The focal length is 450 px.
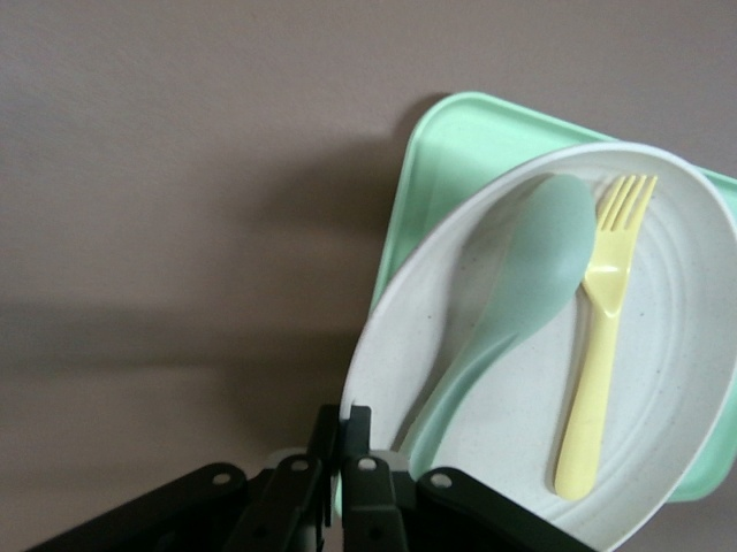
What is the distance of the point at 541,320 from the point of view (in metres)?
0.17

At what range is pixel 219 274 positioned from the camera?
0.714 feet

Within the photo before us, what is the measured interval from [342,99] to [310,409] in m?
0.17

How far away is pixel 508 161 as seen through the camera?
0.811 feet

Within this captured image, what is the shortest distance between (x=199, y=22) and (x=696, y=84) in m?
0.29

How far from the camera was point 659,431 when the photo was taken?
0.22 meters

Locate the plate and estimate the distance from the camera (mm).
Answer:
(668, 380), 217 mm

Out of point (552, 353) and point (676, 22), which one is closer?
point (552, 353)

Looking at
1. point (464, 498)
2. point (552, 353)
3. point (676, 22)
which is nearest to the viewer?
point (464, 498)

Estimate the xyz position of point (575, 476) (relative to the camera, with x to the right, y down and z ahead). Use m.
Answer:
(0.097, 0.094, 0.212)

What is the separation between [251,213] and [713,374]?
0.763 ft

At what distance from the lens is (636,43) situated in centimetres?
25.9

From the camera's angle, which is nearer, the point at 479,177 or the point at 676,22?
the point at 479,177

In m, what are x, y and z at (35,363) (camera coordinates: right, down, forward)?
(-0.154, 0.038, 0.201)

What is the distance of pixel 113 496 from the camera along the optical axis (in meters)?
0.23

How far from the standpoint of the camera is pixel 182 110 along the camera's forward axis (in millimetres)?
193

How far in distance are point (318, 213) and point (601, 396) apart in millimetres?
160

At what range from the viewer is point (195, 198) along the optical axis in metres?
0.20

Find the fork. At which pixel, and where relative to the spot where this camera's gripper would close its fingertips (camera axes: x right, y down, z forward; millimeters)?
(595, 345), offset (110, -33, 34)

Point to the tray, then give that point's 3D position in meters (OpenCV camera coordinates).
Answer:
(461, 151), at (0.047, -0.069, 0.235)
